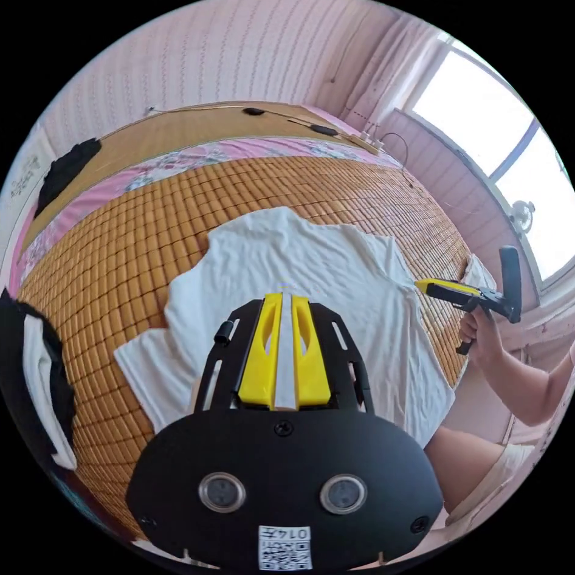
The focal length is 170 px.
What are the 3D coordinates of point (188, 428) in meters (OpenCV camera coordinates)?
(-0.034, 0.048, 0.040)

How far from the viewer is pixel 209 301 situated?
224 millimetres

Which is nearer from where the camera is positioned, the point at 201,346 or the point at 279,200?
the point at 201,346

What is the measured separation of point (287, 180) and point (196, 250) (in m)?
0.280

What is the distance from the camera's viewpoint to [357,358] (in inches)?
2.87

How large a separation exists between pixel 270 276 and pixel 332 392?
21.5 centimetres

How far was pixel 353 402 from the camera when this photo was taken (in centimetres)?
5.5

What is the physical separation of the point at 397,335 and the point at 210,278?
0.326 m

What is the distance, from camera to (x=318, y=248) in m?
0.305

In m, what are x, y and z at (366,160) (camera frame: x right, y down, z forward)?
(0.358, -0.585, 0.609)

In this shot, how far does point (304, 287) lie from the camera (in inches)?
10.47

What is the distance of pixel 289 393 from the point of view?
0.191 m

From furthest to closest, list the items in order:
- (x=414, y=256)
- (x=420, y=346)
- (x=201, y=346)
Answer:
(x=414, y=256) → (x=420, y=346) → (x=201, y=346)

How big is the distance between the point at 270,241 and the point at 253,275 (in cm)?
7.3

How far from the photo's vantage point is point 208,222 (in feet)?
0.912

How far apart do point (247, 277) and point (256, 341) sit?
0.594ft

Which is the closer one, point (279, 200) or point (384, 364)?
point (384, 364)

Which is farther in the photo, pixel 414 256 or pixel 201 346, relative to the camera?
pixel 414 256

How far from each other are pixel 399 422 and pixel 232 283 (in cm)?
35.8

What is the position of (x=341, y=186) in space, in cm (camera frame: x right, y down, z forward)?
(15.1, -28.7, 42.4)

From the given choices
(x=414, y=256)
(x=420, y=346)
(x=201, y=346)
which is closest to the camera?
(x=201, y=346)

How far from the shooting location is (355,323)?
0.841 feet

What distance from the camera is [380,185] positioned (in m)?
0.511
